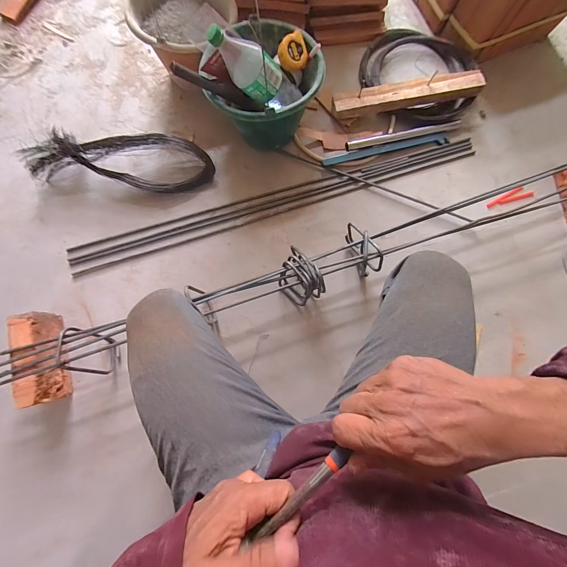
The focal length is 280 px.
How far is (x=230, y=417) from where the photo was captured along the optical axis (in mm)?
406

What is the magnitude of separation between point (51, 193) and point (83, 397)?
1.760 feet

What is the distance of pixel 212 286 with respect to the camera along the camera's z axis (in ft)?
2.327

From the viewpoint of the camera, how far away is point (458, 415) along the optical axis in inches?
8.02

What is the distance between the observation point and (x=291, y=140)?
79.0cm

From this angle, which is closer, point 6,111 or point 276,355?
point 276,355

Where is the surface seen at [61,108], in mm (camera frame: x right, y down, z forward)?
(-635, -499, 810)

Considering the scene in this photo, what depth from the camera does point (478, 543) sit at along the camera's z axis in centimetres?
18.3

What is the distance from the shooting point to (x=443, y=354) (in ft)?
1.362

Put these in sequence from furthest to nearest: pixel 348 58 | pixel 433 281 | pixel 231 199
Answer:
1. pixel 348 58
2. pixel 231 199
3. pixel 433 281

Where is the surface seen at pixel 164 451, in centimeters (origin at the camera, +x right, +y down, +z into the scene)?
(-16.4, 23.0, 39.0)

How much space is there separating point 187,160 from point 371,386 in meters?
0.764

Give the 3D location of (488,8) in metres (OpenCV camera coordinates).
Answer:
(0.522, -0.702, 0.723)

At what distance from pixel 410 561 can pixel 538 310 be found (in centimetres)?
80.3

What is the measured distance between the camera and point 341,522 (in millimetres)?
225

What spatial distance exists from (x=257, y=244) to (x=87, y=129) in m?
0.595

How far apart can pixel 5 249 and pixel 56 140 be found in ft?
1.002

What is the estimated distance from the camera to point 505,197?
0.775 metres

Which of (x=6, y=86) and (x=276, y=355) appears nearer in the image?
(x=276, y=355)

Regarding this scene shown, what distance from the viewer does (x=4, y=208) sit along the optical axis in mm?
749

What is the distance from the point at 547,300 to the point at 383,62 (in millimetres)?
810

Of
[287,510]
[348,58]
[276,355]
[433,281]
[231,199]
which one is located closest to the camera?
[287,510]

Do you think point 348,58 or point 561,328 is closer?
point 561,328
